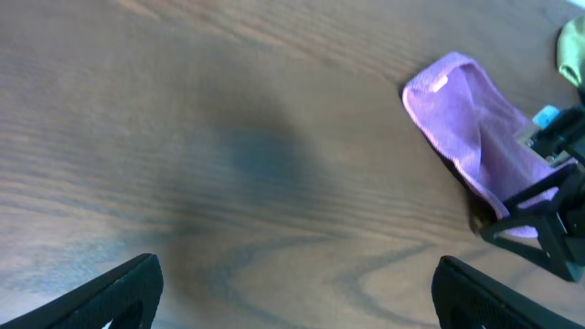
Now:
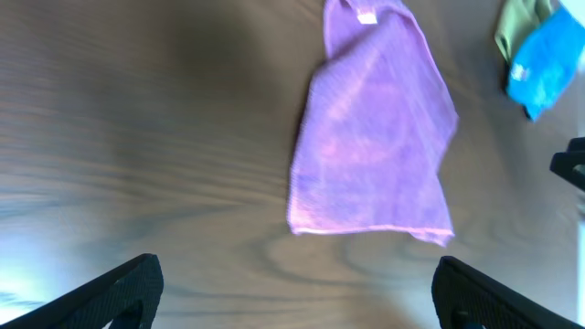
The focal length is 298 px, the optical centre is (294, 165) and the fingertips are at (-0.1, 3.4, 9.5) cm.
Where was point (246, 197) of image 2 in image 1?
[335, 230]
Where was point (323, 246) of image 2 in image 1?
[418, 282]
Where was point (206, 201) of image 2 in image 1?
[294, 233]
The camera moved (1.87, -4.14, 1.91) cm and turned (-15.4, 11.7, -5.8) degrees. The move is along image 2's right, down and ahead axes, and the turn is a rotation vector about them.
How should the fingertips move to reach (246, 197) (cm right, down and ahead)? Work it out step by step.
Match in image 1: (335, 230)
Lens distortion: small
Without the rotation = (335, 230) rotated by (15.4, -11.7, 5.8) degrees = (271, 149)
Shift in y = 149 - 197 = -48 px
Pixels from centre = 149 - 165 = -16 px
Depth = (focal length × move down - pixels from centre × move ahead) / shift = (298 × (-4.14) - (-16) × 1.91) / (-48) = (-1233.72 - (-30.56)) / (-48) = -1203.16 / (-48) = 25.1 cm
Right of the camera = (x - centre x) × depth / focal length = (246 - 294) × 25.1 / 298 = -4.0 cm
Down from the camera = (y - centre y) × depth / focal length = (197 - 165) × 25.1 / 298 = 2.7 cm
Offset = (right, down, depth) - fingertips = (-4.0, 2.7, 25.1) - (-0.1, 3.4, 9.5) = (-3.9, -0.7, 15.6) cm
If I closed now, would that point be between the fingertips? no
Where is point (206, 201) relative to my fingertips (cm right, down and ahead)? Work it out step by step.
Match in image 1: (294, 233)
Lens distortion: small
Without the rotation = (294, 233) rotated by (15.4, -11.7, 5.8) degrees = (230, 149)
Shift in y = 149 - 201 = -52 px
Pixels from centre = 149 - 165 = -16 px
Depth = (focal length × move down - pixels from centre × move ahead) / shift = (298 × (-4.14) - (-16) × 1.91) / (-52) = (-1233.72 - (-30.56)) / (-52) = -1203.16 / (-52) = 23.1 cm
Right of the camera = (x - centre x) × depth / focal length = (206 - 294) × 23.1 / 298 = -6.8 cm
Down from the camera = (y - centre y) × depth / focal length = (201 - 165) × 23.1 / 298 = 2.8 cm
Offset = (right, down, depth) - fingertips = (-6.8, 2.8, 23.1) - (-0.1, 3.4, 9.5) = (-6.7, -0.6, 13.6) cm
If I closed now, would that point be between the fingertips? no
